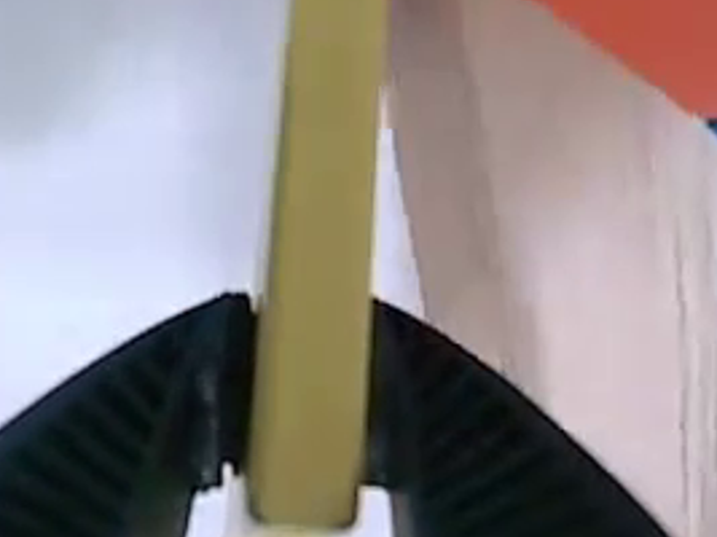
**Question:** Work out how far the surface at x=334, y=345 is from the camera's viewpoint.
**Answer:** Estimated at 11.4 cm.

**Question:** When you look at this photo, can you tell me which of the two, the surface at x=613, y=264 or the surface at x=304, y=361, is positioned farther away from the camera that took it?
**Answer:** The surface at x=613, y=264 is more distant.

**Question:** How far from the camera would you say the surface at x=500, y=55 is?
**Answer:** The surface at x=500, y=55 sits about 15.3 cm away.

